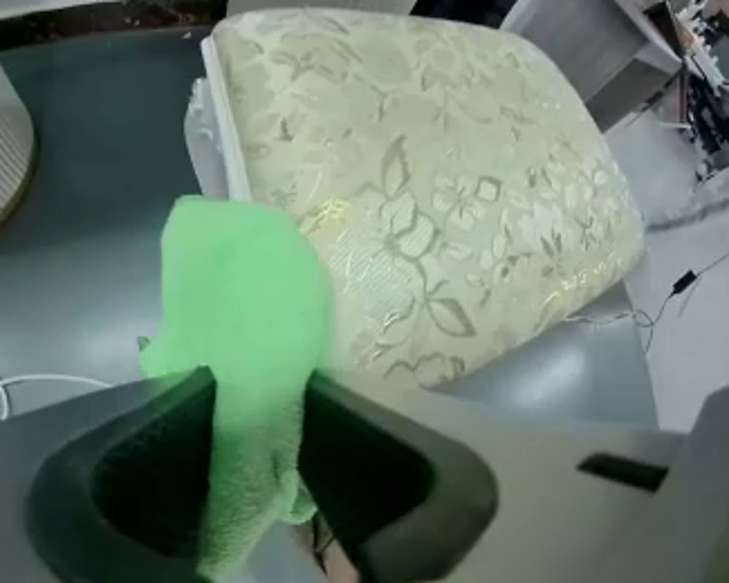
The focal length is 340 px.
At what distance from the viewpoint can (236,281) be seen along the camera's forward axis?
0.100m

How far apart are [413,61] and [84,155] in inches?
24.28

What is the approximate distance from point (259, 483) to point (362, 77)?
20.5 cm

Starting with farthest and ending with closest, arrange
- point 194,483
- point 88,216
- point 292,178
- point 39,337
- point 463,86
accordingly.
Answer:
point 88,216
point 39,337
point 463,86
point 292,178
point 194,483

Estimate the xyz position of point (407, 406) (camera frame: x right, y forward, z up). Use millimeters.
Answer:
(11, 90, -29)

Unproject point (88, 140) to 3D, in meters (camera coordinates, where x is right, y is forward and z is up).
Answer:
(-0.518, 0.454, 0.276)

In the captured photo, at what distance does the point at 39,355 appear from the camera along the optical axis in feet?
1.251

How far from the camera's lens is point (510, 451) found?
0.070m

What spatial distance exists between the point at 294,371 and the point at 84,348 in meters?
0.523

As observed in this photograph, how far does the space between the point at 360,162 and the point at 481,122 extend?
101 millimetres

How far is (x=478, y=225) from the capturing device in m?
0.187

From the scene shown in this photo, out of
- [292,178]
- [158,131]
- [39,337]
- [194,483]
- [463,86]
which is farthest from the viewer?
[158,131]

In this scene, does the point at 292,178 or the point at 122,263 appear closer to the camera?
the point at 292,178

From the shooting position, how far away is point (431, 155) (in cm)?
18.3

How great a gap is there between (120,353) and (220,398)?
491 millimetres

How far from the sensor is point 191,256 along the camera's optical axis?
0.102 m

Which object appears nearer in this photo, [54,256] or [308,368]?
[308,368]

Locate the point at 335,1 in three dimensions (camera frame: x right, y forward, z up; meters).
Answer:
(-0.011, 0.337, 0.364)

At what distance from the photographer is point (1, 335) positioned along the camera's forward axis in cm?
35.1

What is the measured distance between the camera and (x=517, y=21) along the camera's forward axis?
1.020 m

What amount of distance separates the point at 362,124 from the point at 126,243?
49.8cm

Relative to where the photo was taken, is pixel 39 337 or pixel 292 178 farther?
pixel 39 337

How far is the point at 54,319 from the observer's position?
0.399 m
